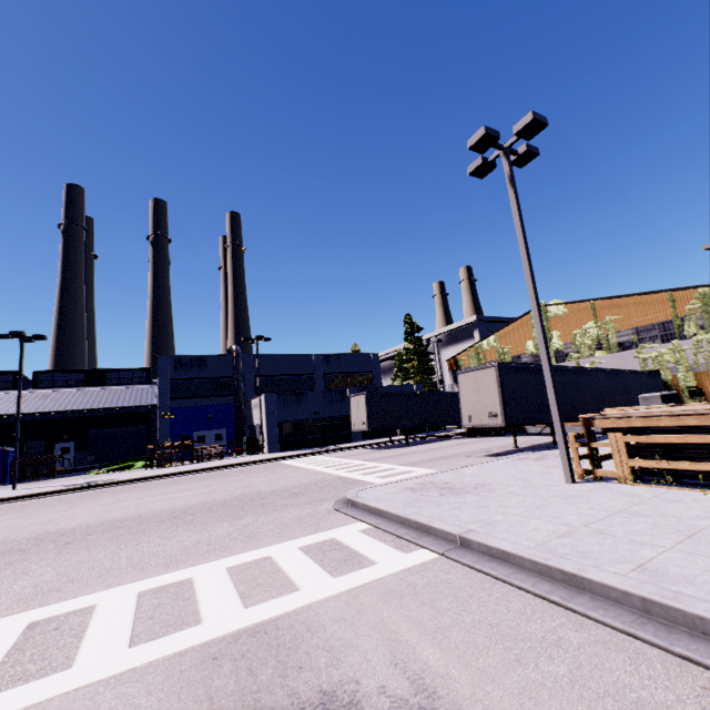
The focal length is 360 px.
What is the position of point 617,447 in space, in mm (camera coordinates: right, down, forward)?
(6374, 2251, 8625)

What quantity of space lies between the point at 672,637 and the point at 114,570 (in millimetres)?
8843

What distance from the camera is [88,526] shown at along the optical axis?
1122 centimetres

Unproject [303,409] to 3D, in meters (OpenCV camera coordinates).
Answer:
(-4.61, 4.91, 31.72)

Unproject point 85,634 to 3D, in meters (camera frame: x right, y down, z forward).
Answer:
(-3.66, 3.80, 4.84)

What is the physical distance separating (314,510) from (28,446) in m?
39.0

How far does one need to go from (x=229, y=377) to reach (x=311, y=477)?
78.0 feet

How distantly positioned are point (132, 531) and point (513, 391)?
15043 millimetres

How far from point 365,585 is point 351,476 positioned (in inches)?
400

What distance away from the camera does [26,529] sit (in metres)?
11.7

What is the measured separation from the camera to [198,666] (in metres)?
3.92

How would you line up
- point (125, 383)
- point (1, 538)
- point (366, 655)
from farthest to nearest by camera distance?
point (125, 383) > point (1, 538) > point (366, 655)

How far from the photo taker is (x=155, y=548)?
324 inches

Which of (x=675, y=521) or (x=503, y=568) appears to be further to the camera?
(x=675, y=521)

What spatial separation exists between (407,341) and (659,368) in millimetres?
24803

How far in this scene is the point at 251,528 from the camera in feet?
29.7

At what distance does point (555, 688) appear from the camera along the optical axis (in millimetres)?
3115

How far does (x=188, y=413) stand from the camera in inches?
1359

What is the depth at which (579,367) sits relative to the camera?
18844 millimetres

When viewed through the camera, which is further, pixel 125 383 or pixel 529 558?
pixel 125 383

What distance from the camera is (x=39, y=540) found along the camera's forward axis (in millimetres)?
10070

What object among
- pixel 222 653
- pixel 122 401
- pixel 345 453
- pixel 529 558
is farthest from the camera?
pixel 122 401

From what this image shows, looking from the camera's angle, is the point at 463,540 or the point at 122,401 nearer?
the point at 463,540
